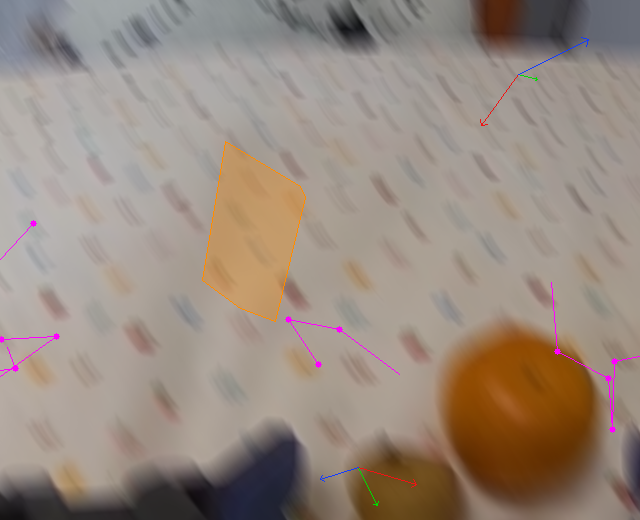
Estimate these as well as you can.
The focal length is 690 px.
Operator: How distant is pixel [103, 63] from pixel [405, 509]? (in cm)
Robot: 33.3
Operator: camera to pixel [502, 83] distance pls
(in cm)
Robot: 38.6
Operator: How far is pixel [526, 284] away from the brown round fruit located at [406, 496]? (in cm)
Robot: 11.7
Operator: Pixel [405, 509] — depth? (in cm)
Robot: 14.7
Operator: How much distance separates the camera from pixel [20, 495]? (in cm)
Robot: 9.2
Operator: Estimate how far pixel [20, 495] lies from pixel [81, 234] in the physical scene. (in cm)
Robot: 17.5
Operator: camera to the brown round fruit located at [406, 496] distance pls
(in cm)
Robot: 14.8
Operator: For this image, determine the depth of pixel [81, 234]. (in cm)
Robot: 25.5
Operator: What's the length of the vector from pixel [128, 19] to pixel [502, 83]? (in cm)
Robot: 39.6
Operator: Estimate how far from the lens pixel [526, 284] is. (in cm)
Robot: 23.9
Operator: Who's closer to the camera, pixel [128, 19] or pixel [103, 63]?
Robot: pixel [103, 63]
